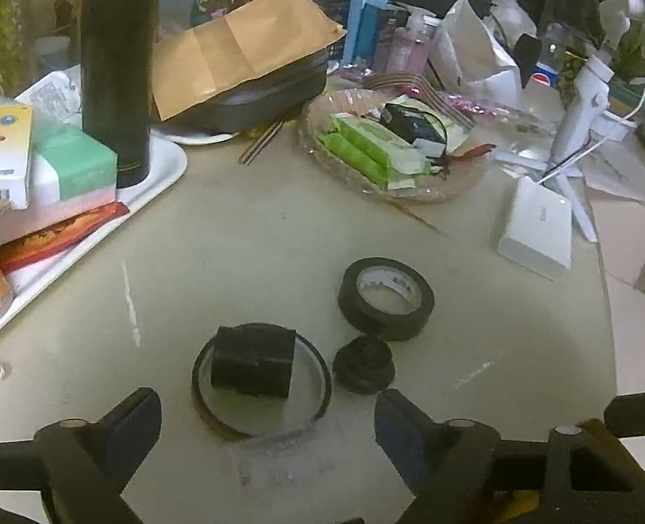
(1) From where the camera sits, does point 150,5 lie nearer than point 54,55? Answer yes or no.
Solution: Yes.
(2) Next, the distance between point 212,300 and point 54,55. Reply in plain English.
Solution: The distance is about 624 mm.
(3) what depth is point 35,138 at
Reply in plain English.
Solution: I'd say 349 mm.
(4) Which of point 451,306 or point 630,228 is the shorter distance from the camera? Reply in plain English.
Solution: Point 451,306.
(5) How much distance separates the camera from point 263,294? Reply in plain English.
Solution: Somewhere near 366 mm.
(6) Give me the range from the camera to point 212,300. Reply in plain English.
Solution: About 351 mm.
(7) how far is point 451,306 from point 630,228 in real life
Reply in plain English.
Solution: 1143 mm
